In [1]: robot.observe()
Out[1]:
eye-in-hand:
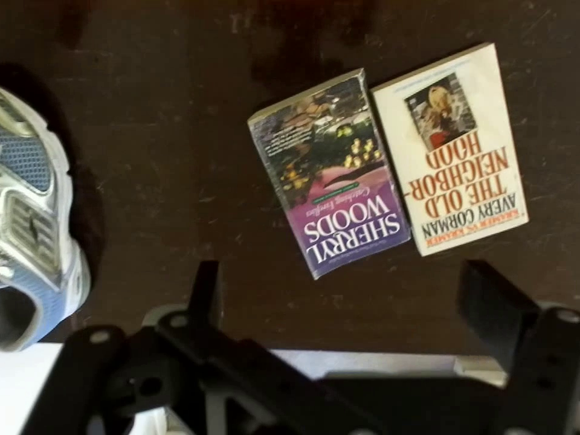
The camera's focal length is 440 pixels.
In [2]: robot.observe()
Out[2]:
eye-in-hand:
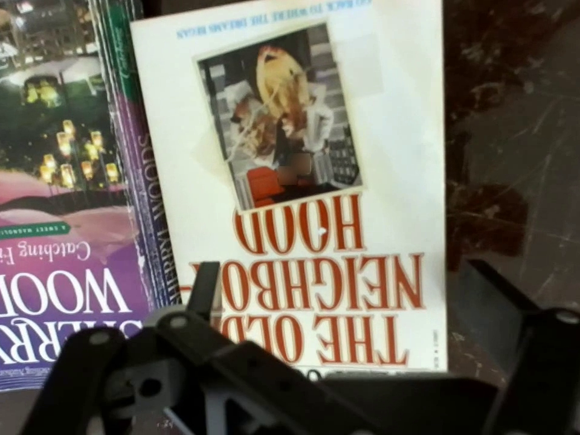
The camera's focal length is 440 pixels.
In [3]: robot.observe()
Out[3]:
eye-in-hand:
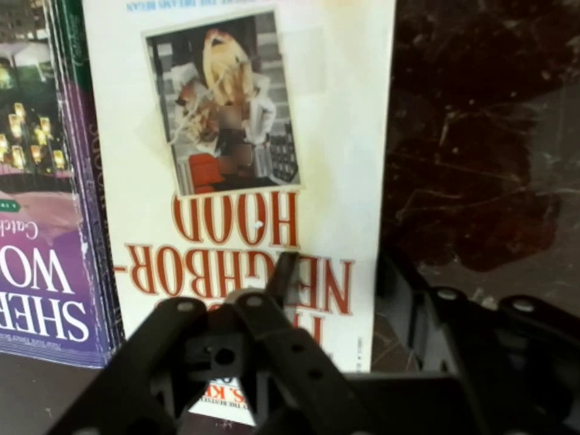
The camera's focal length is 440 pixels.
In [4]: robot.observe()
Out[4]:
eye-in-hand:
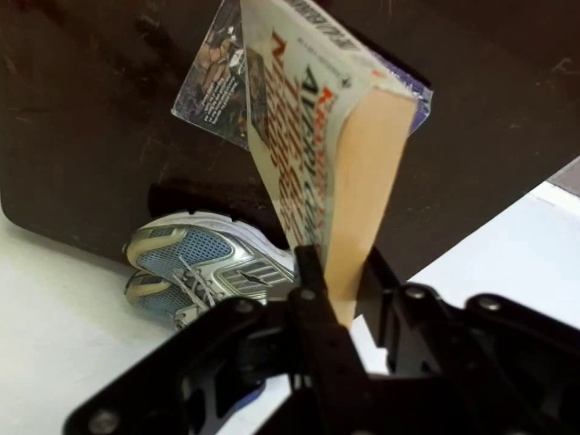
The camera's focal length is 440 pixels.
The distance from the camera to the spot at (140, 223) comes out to 52.9 cm.
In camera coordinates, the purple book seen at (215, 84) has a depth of 37.4 cm.
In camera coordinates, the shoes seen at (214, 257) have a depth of 46.8 cm.
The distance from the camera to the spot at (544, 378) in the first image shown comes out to 9.0 cm.
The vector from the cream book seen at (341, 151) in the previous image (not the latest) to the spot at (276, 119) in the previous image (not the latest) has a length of 2.4 cm.
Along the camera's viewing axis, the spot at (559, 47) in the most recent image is 32.8 cm out.
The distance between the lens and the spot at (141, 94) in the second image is 17.8 cm.
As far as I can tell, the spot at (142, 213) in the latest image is 51.4 cm from the camera.
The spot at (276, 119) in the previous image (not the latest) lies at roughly 14.6 cm from the camera.
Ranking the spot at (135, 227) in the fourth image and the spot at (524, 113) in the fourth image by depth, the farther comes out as the spot at (135, 227) in the fourth image.
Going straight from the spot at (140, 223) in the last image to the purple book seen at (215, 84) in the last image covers 23.0 cm.
